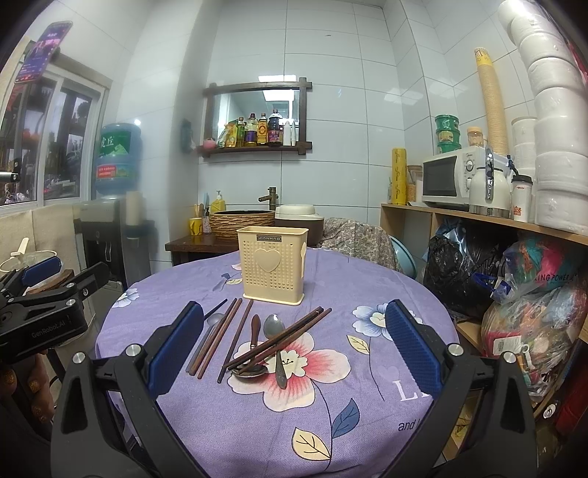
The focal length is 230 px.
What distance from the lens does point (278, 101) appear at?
1375 mm

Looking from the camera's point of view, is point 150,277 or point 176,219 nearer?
point 150,277

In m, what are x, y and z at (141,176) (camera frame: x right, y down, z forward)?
(-0.882, -0.353, 1.056)

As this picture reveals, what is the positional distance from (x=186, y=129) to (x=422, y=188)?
1411 mm

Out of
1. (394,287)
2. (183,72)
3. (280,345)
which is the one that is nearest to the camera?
(280,345)

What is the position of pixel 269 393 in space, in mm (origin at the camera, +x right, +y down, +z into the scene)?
(-29, 188, 223)

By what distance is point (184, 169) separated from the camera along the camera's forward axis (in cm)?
124.7

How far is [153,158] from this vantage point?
3.416ft

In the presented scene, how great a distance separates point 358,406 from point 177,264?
3.953 feet

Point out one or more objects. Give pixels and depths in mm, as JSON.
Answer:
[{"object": "holder", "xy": [273, 266], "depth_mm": 458}, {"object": "top crossed chopsticks", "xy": [279, 340], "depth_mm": 333}, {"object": "tabletop", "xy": [368, 368], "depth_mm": 264}]

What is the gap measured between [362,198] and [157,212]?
129.9 cm

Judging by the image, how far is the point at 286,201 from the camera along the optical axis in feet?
4.90

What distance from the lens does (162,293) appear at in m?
0.47

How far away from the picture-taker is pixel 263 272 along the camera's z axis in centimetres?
46.9

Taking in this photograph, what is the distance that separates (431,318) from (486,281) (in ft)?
1.13

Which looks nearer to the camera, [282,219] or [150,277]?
[150,277]

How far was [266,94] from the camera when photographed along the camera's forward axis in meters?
1.36

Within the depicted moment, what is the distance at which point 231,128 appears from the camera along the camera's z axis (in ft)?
4.34
